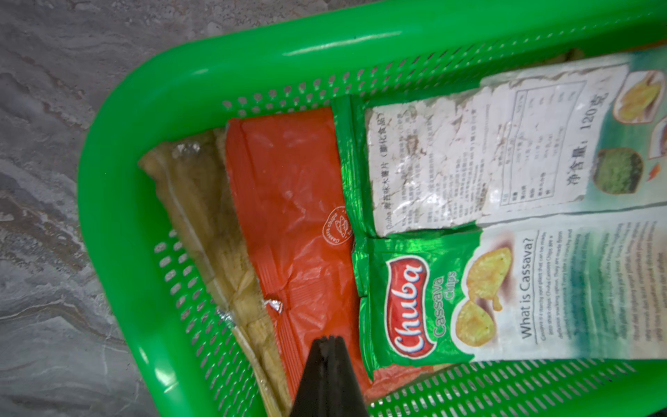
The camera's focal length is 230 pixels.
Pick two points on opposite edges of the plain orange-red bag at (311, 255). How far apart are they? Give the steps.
Actual size ≈ 20.4 cm
Edges: (258, 117), (367, 399)
Size in pixels = sqrt((367 - 258)^2 + (399 - 117)^2) = 302 px
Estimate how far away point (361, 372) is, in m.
0.18
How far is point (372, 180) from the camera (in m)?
0.14
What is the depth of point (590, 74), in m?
0.13
